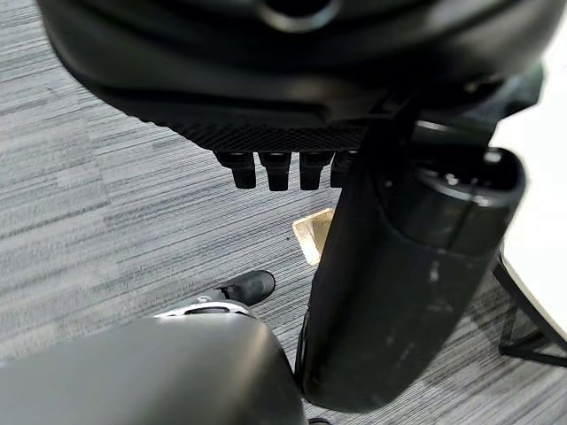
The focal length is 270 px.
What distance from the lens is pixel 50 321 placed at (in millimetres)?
520

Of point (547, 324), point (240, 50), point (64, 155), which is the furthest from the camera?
point (64, 155)

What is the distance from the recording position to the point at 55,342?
51.7 cm

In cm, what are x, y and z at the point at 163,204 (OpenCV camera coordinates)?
(-28.8, -3.9, 59.5)

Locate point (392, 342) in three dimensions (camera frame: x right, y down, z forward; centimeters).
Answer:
(2.1, 2.6, 5.9)

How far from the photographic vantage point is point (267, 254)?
59.6 cm

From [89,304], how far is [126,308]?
0.069m

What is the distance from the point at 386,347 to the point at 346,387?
0.81 inches

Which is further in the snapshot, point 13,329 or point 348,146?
point 13,329

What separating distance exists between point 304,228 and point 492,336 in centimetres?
51.0

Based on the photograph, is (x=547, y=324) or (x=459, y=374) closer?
(x=547, y=324)

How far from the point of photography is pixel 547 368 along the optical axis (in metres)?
0.644

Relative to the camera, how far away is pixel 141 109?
0.062m

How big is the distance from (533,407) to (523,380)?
0.214 feet

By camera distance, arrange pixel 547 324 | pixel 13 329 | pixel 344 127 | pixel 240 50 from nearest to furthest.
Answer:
pixel 240 50, pixel 344 127, pixel 547 324, pixel 13 329

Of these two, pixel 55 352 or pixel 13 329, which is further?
pixel 13 329

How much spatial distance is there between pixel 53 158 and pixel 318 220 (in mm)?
599

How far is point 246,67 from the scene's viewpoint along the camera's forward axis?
0.158ft

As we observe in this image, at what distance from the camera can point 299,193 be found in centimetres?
63.8

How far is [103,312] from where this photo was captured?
534 millimetres

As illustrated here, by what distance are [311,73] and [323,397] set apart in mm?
84

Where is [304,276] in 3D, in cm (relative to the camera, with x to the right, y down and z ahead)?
(2.0, 12.0, 59.7)

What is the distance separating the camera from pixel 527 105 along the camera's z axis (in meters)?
0.046
